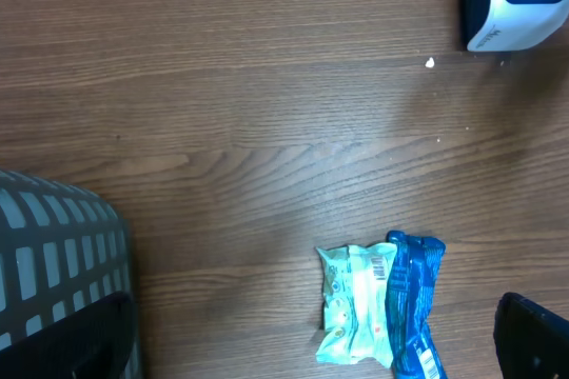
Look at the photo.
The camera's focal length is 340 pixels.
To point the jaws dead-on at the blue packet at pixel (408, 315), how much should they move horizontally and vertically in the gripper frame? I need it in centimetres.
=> right: 10.0; down: 19.6
